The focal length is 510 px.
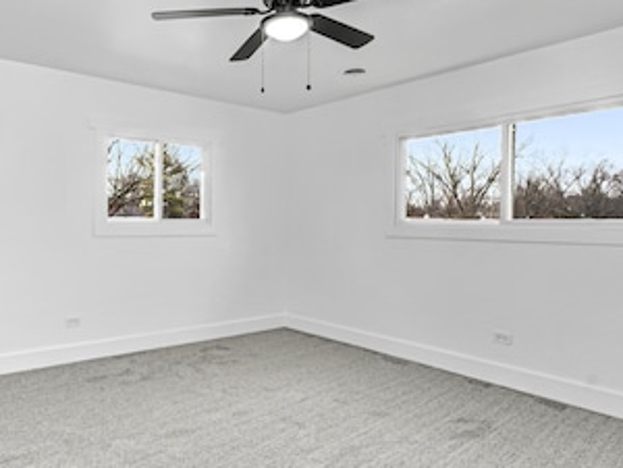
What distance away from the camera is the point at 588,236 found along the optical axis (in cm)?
376

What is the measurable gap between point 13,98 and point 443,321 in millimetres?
3864

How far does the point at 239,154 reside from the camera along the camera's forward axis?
17.4 ft

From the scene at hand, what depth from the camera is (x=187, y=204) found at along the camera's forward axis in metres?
4.96

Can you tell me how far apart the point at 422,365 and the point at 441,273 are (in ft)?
2.53

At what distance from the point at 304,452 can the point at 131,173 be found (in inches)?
115

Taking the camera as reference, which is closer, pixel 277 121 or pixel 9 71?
pixel 9 71

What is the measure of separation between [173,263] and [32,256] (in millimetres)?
1332

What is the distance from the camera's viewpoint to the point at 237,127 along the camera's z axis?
5277 millimetres

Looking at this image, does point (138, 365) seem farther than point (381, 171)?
No

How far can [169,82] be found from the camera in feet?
14.2

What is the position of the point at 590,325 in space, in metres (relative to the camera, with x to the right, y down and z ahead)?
(1.74, 0.59, 3.75)

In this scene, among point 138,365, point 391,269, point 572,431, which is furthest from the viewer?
point 391,269

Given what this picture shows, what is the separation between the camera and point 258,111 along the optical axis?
5.48 meters

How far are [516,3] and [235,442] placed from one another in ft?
9.42

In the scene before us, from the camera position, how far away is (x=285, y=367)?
4.23 m

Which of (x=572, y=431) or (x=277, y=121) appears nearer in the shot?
(x=572, y=431)

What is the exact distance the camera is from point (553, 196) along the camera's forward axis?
4042 mm

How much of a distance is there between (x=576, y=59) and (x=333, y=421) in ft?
9.31

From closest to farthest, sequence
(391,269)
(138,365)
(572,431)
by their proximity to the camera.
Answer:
1. (572,431)
2. (138,365)
3. (391,269)

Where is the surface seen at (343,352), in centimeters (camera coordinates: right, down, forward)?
(23, 106, 477)

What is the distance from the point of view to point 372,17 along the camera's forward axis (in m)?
3.09

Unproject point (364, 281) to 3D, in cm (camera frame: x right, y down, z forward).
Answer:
(43, 45, 502)
